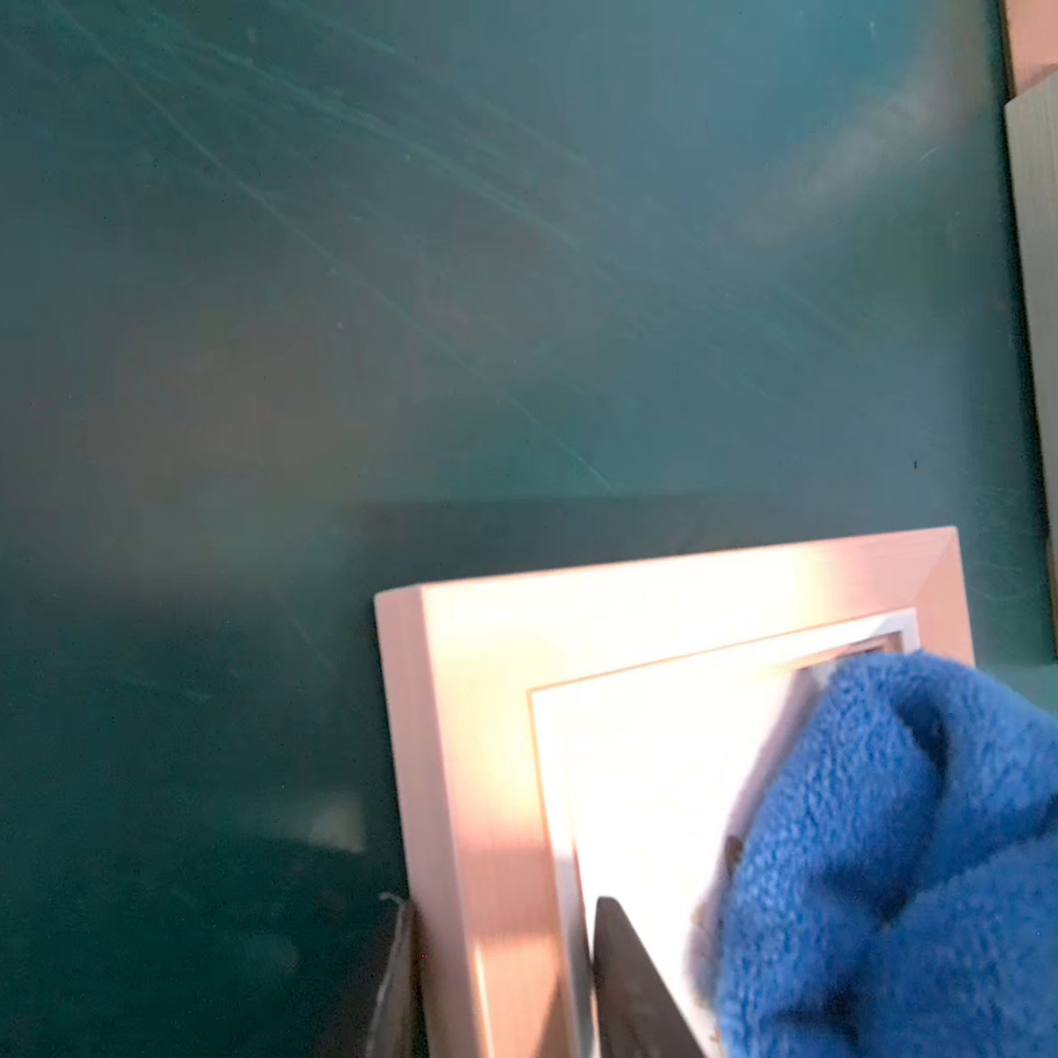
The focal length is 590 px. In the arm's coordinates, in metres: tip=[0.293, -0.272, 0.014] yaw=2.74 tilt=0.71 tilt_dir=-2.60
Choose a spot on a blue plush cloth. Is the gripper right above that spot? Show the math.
Blue plush cloth: pixel (948, 852)
Spot straight below the gripper: (504, 883)
Error right in the picture ≈ 0.078 m
Error up in the picture ≈ 0.000 m
Picture right, in the arm's axes = (cos(yaw), sin(yaw)) = (cos(2.74), sin(2.74)) = (-0.920, 0.391)
Picture up, in the arm's axes = (-sin(yaw), cos(yaw)) = (-0.391, -0.920)
Move = error right × picture right + error up × picture up = 0.078 × (-0.920, 0.391) + 0.000 × (-0.391, -0.920) = (-0.072, 0.030) m
Goal = tip + move = (0.293, -0.272) + (-0.072, 0.030) = (0.221, -0.242) m
Length of the move = √((-0.072)² + 0.030²) = 0.078 m
Lined up (within 0.02 m)? 0.078 ≥ 0.02, so no
